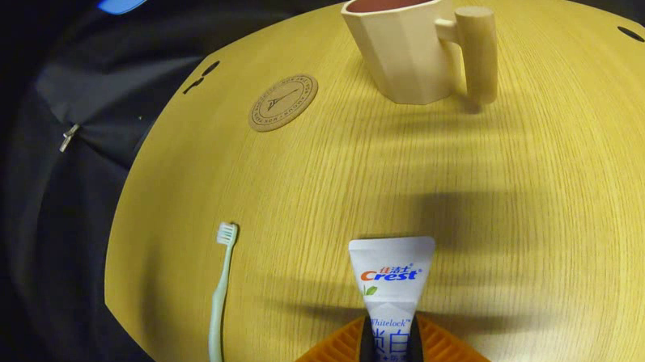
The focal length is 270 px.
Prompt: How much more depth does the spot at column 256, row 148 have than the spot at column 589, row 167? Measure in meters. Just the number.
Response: 0.159

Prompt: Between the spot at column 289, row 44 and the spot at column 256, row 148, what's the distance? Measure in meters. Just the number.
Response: 0.239

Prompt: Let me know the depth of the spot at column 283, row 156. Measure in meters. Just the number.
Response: 0.234

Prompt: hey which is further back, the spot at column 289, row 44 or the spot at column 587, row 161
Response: spot at column 289, row 44

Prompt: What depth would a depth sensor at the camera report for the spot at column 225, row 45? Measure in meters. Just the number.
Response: 0.600

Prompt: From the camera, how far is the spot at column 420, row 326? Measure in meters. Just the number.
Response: 0.108

